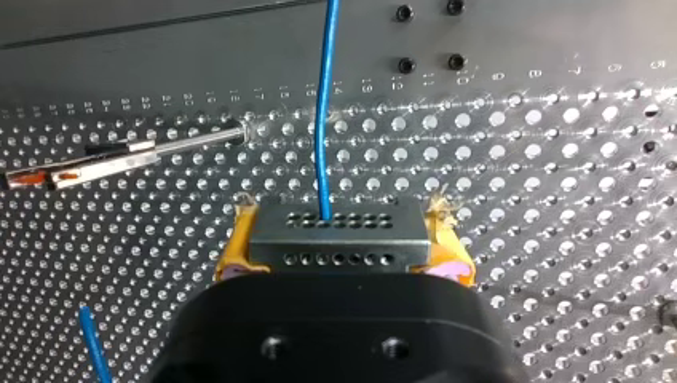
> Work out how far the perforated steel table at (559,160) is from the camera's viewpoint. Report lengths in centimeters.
Around 28.2cm.
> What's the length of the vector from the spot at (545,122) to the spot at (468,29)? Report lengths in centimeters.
Around 7.0cm.
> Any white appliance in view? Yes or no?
No.
